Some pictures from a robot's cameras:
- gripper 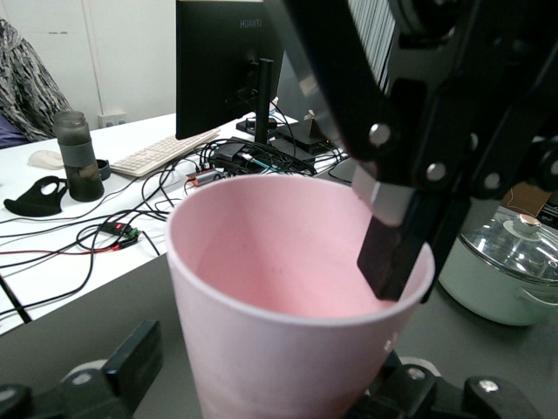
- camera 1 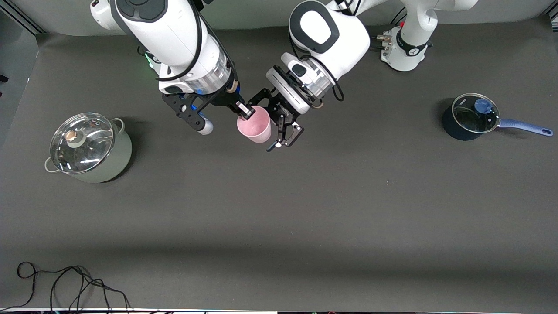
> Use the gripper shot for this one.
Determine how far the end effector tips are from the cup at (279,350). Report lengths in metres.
0.086
